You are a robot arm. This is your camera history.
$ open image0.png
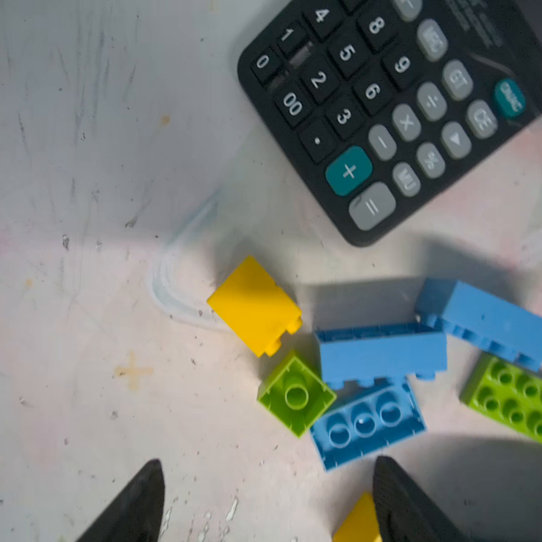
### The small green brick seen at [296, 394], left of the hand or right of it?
right

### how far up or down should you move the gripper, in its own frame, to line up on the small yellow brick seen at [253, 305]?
up: 0.5 inches

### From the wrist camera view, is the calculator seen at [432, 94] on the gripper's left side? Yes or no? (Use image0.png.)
no

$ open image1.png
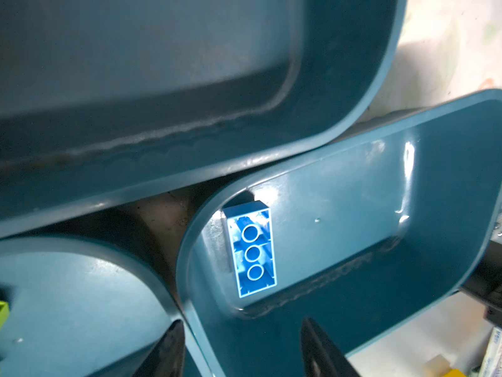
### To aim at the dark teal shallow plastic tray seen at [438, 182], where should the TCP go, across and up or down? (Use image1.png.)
right: 7.0 inches, up: 0.8 inches

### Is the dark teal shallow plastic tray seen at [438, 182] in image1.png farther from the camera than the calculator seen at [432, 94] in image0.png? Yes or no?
yes

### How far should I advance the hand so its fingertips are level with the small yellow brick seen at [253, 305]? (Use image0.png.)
2.9 inches

